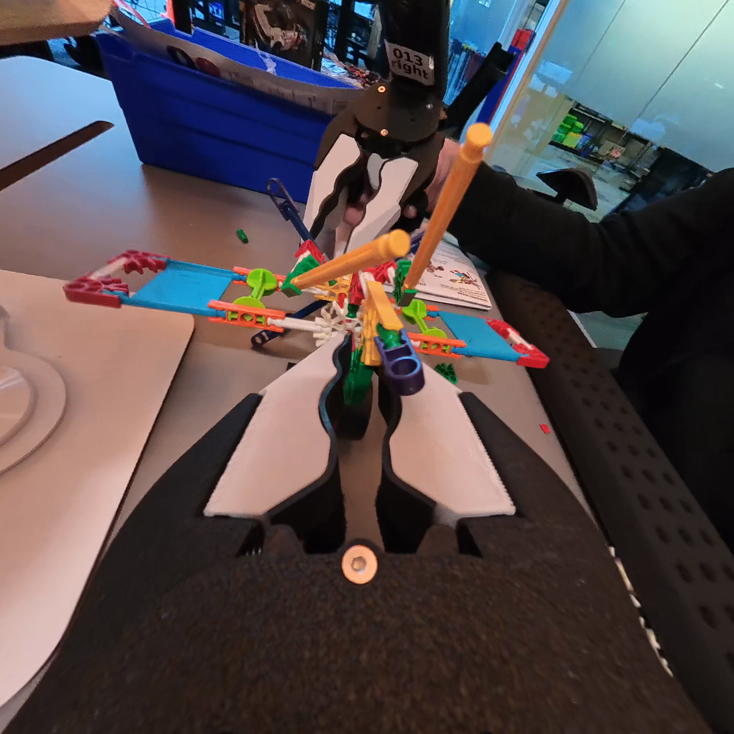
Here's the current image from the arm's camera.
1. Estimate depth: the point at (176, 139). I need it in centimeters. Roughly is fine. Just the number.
34
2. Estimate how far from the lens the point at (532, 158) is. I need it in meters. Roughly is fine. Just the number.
3.79
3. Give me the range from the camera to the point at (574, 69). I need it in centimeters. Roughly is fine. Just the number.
273
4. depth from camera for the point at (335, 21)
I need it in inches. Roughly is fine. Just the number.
89
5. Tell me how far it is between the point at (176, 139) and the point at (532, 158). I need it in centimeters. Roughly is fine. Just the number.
472
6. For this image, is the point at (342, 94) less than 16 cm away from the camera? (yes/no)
no
